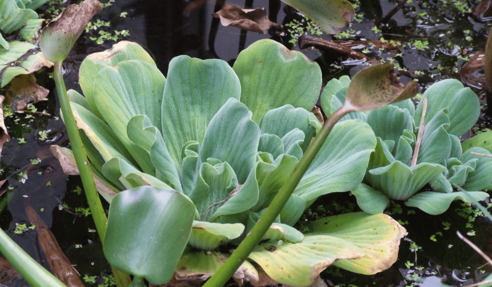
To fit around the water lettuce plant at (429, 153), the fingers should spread 0.150 m.
